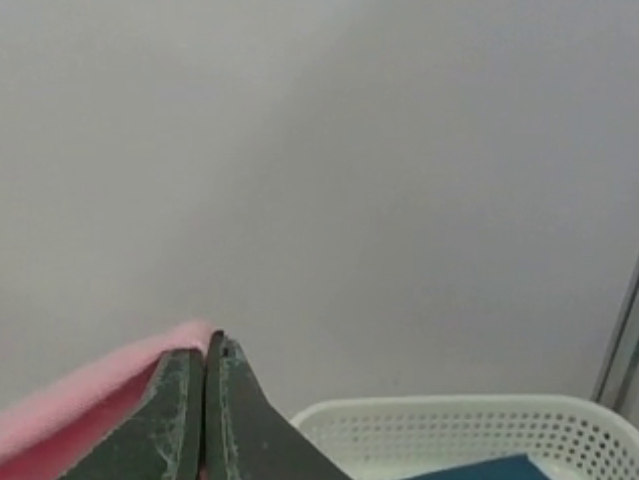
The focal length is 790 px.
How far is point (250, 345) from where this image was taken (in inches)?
32.42

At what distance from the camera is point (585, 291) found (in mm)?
792

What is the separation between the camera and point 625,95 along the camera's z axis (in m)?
0.68

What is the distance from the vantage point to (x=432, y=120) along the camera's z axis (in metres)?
0.69

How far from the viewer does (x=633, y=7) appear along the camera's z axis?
0.64m

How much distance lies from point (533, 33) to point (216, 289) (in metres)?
0.37

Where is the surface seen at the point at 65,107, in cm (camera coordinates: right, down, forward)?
(-22.3, -11.6, 67.2)

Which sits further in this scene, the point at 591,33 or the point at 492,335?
the point at 492,335

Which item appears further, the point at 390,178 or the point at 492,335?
the point at 492,335

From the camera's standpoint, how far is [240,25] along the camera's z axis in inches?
25.16

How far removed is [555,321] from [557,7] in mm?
316

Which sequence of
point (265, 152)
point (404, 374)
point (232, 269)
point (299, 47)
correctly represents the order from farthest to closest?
point (404, 374), point (232, 269), point (265, 152), point (299, 47)

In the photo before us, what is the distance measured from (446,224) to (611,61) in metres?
0.19

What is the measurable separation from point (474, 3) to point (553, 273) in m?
0.28

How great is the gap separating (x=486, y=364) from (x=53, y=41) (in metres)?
0.53

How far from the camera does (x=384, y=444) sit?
2.714 feet

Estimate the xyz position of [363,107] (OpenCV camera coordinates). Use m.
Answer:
(0.036, -0.112, 0.683)

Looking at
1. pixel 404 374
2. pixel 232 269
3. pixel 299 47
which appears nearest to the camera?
pixel 299 47

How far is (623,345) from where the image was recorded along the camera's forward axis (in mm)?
813

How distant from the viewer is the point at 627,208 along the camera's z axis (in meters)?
0.74

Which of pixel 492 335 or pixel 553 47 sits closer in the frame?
pixel 553 47

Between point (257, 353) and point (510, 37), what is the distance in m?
0.40

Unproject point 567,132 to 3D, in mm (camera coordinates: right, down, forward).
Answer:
(208, -91, 700)
